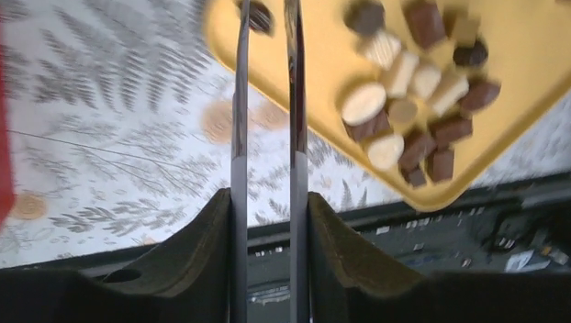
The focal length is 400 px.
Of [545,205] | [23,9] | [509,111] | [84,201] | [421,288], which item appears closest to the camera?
[421,288]

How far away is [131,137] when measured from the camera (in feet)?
1.000

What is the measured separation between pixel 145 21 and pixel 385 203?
28.2 cm

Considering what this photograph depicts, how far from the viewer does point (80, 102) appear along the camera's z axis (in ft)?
0.925

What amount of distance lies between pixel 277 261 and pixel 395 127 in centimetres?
18.1

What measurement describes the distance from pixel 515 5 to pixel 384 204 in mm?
214

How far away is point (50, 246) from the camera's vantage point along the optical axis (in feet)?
1.113

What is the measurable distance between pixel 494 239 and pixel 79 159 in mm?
452

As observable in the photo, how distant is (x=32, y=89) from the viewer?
0.883ft

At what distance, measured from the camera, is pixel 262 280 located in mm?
422

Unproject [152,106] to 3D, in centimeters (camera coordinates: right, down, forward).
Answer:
(-10.1, -4.2, 29.7)

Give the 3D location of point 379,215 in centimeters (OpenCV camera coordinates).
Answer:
(9.9, 5.6, 42.0)

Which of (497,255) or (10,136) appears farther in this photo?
(497,255)

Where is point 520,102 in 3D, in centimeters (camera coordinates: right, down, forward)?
(22.5, -5.7, 37.7)

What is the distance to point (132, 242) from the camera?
358mm

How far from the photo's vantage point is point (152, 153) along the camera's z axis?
0.317 meters

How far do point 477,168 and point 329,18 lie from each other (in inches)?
8.82

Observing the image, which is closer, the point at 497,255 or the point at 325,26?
the point at 325,26

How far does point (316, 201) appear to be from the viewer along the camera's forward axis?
128 mm

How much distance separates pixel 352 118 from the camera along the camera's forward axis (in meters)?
0.322

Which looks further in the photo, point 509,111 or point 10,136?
point 509,111

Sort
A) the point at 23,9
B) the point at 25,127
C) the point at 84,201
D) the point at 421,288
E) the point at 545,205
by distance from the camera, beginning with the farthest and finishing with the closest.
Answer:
the point at 545,205
the point at 84,201
the point at 25,127
the point at 23,9
the point at 421,288

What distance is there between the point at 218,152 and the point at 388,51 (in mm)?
158
